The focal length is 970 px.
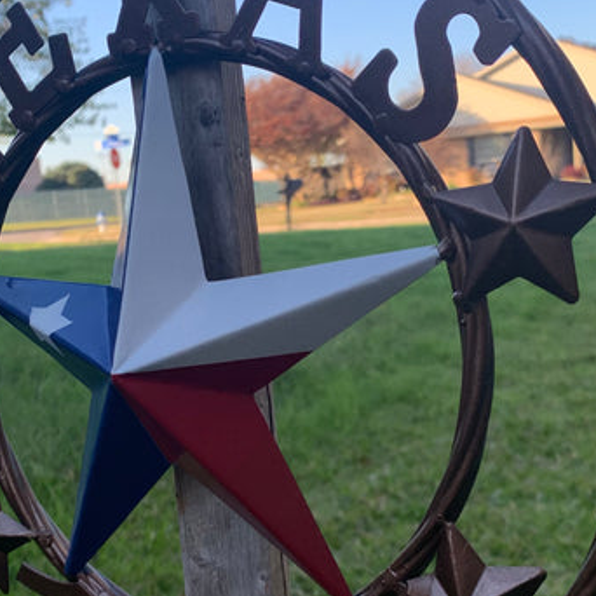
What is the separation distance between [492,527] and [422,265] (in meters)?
2.48

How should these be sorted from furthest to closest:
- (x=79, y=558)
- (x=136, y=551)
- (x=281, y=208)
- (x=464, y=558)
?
(x=281, y=208) > (x=136, y=551) > (x=79, y=558) > (x=464, y=558)

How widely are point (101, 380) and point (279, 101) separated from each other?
5.52 meters

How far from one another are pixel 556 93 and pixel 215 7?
16.2 inches

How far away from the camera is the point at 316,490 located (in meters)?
3.71

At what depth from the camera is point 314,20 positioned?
40.9 inches

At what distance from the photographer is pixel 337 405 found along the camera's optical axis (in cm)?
446

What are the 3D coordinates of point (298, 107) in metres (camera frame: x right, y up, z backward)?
(0.00, 1.19, -6.22)

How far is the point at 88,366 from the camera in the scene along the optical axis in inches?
41.7

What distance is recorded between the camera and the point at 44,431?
3.80 meters

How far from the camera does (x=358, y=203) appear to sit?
6605mm

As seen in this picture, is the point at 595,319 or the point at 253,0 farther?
the point at 595,319

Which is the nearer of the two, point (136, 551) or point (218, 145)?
point (218, 145)

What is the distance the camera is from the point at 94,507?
1.11m

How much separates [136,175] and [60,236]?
21.5 feet

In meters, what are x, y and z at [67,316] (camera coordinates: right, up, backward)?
(-0.26, -0.02, -1.10)

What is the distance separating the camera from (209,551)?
1198mm

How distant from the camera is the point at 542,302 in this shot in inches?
272

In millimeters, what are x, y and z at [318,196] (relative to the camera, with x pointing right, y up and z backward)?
(137, 697, -6768)

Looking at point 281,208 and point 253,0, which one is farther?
point 281,208

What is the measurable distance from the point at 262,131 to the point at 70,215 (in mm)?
1992

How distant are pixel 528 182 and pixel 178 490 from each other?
582 mm

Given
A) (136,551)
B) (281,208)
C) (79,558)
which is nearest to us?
(79,558)
